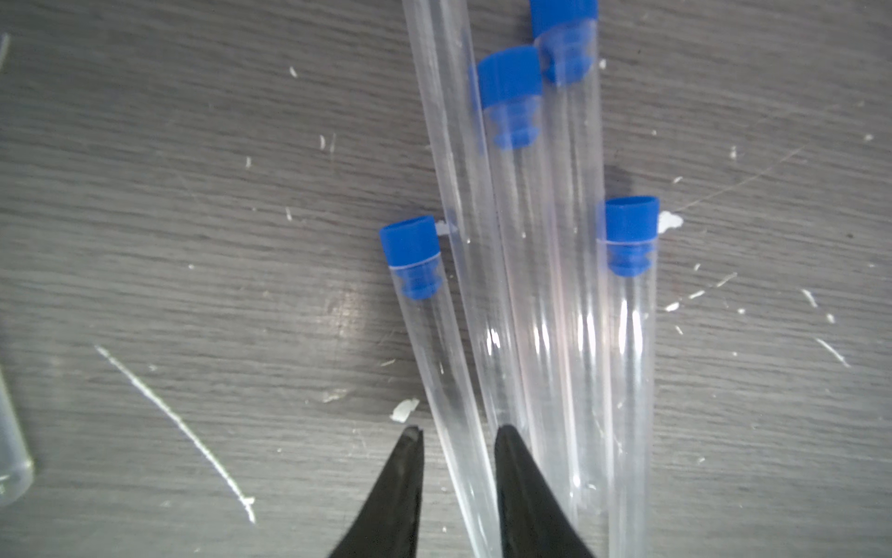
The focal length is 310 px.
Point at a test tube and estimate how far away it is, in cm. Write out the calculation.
Pixel: (468, 456)
Opposite edges: (426, 394), (471, 384)
Size in the image = √((471 − 426)² + (394 − 384)²) = 46 px
Actual size ≈ 1.6 cm
Distance from the camera = focal length × actual size / size in the image = 310 × 1.6 / 46 = 10.8 cm
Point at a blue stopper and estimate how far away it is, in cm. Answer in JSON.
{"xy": [630, 214], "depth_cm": 8.5}
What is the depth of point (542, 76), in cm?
7.9
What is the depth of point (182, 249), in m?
0.091
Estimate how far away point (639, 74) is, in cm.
8.8
